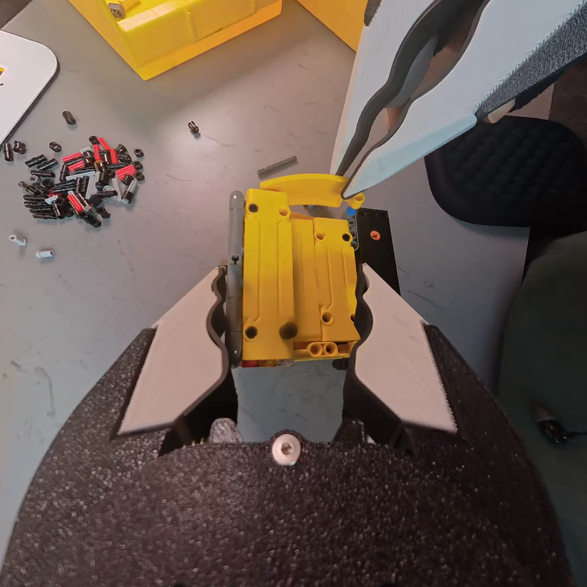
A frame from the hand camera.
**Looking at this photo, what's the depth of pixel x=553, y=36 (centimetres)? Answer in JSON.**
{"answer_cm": 8.2}

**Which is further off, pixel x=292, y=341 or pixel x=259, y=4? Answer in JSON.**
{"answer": "pixel x=259, y=4"}

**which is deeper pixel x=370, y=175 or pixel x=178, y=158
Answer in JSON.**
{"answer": "pixel x=178, y=158"}

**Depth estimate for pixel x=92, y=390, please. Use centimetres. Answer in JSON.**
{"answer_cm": 6.9}

